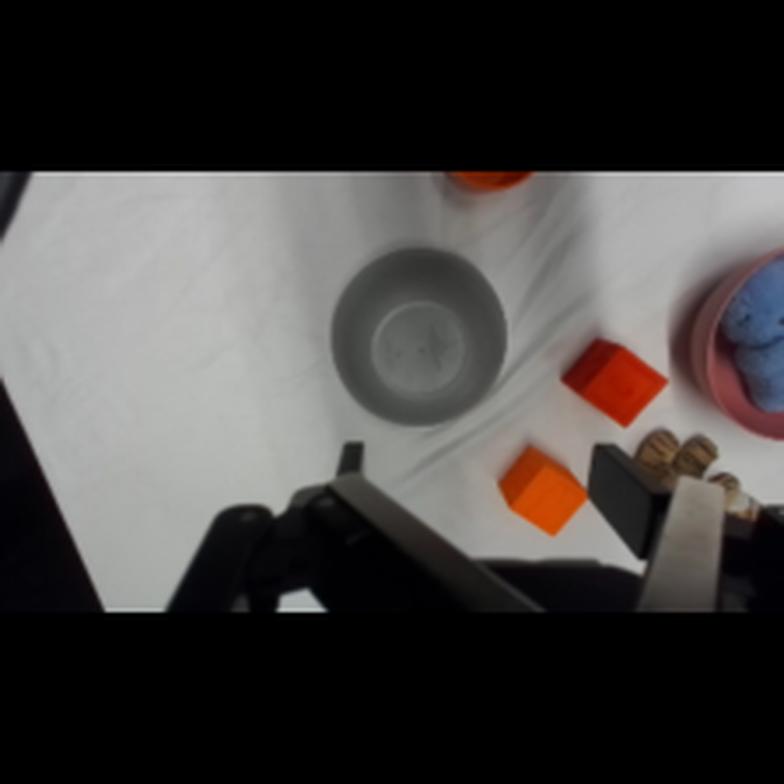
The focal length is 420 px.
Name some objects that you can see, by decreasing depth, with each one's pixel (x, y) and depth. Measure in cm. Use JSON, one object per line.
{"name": "orange cube", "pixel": [537, 488], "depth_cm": 40.9}
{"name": "orange cube", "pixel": [614, 379], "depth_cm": 38.6}
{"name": "pink bowl", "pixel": [712, 355], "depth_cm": 37.8}
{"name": "gray bowl", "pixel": [418, 337], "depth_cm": 36.5}

